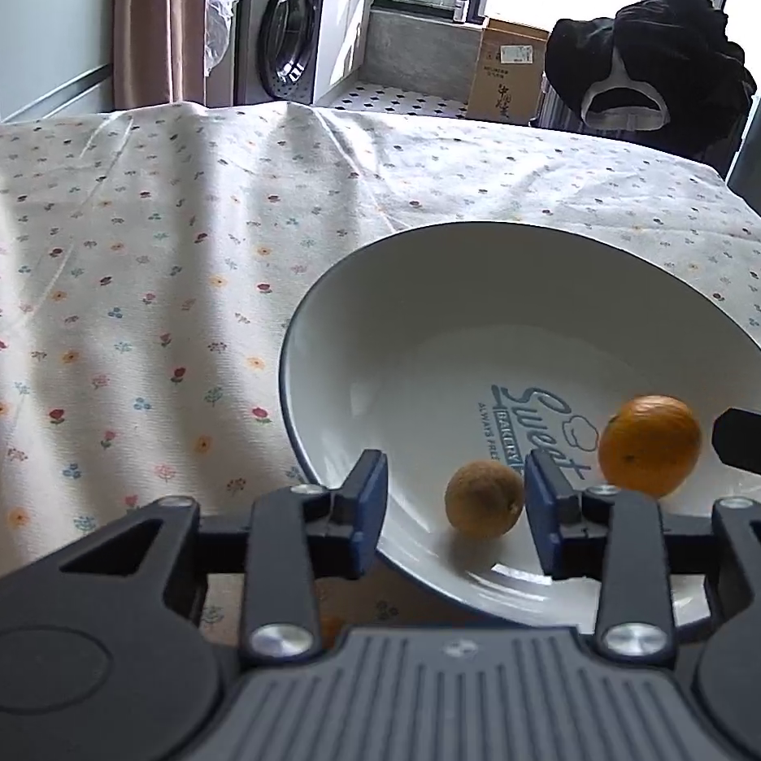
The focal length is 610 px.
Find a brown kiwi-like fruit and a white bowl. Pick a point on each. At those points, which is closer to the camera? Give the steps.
Brown kiwi-like fruit: at (485, 494), depth: about 18.4 cm
White bowl: at (445, 347), depth: about 26.1 cm
Depths: 18.4 < 26.1
Answer: brown kiwi-like fruit
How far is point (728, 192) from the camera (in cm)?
51.7
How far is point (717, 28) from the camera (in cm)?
107.8
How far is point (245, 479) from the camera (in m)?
0.198
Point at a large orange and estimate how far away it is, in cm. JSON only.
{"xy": [648, 450], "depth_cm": 19.6}
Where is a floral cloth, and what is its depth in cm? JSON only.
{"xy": [51, 318], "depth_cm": 23.8}
